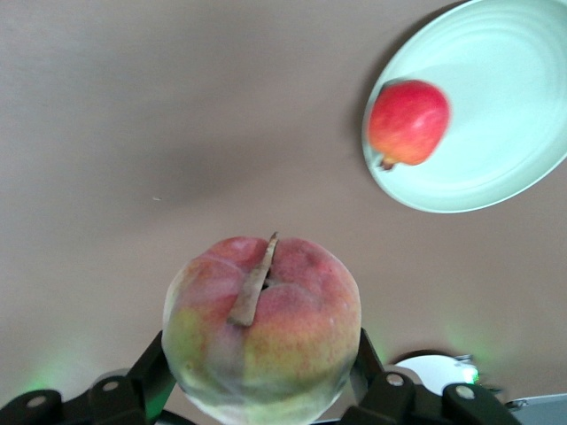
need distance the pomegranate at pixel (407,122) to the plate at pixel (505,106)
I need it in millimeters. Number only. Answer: 137
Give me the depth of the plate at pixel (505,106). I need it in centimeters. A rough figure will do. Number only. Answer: 35
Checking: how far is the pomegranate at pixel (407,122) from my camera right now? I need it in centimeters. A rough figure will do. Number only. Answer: 30
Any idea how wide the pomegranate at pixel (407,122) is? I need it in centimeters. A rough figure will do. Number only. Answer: 7
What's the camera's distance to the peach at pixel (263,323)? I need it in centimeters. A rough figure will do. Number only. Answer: 12
